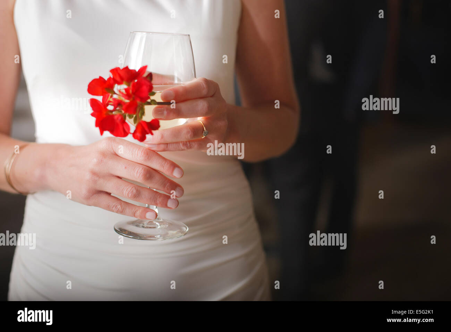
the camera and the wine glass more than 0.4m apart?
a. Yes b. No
a.
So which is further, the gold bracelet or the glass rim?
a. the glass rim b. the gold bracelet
b.
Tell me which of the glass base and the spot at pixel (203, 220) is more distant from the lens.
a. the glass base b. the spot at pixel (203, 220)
b.
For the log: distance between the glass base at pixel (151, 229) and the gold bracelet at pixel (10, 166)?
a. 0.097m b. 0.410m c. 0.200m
c.
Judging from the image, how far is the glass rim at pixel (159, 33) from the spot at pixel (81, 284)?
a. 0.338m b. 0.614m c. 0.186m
a.
